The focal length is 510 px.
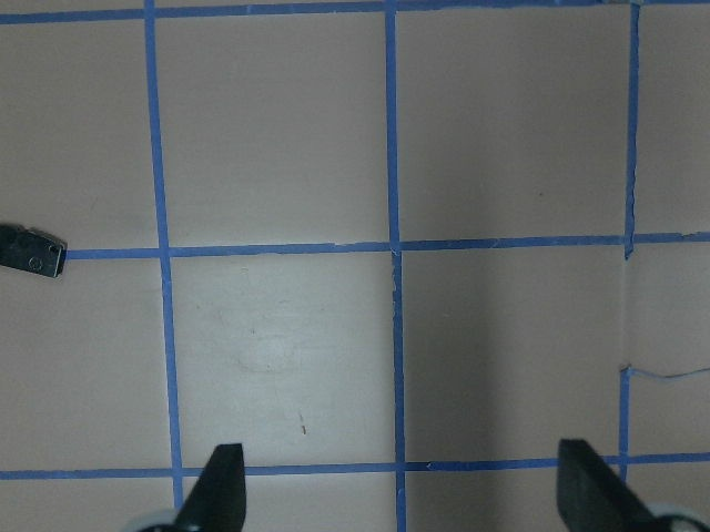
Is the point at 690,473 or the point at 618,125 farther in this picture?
the point at 690,473

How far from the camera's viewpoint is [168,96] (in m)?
0.519

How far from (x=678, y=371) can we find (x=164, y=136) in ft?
1.940

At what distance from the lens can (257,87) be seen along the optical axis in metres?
0.518

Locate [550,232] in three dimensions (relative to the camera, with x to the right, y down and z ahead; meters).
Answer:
(0.200, -0.037, 0.533)

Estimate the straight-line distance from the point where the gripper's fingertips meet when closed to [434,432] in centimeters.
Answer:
41.7

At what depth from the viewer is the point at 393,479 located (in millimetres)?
558

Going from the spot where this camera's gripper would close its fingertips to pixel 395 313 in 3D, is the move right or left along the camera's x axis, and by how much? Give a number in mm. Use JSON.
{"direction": "right", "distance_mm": 27}

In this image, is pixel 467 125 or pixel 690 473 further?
pixel 690 473

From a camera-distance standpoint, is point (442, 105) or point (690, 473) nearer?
point (442, 105)

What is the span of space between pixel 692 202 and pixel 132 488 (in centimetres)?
66.7

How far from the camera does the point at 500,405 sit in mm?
550

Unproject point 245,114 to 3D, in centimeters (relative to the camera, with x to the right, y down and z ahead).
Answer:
(-11.3, -15.5, 52.1)

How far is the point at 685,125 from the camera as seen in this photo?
0.522 meters

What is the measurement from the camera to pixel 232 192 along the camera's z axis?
528mm

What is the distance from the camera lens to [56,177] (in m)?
0.526

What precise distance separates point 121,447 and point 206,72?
15.96 inches

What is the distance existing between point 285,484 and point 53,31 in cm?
52.6

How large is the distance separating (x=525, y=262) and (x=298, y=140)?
265 millimetres

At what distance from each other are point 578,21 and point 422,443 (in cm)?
46.3

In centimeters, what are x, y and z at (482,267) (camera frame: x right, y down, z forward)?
(12.9, 0.0, 53.6)

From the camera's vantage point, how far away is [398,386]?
1.799 ft

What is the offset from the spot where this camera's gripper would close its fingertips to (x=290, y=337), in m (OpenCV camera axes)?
(-0.084, 0.016, 0.383)

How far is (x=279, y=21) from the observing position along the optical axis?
51.1cm

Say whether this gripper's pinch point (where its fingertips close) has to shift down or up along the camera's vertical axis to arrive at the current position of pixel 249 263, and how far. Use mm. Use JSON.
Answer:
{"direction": "up", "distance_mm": 63}
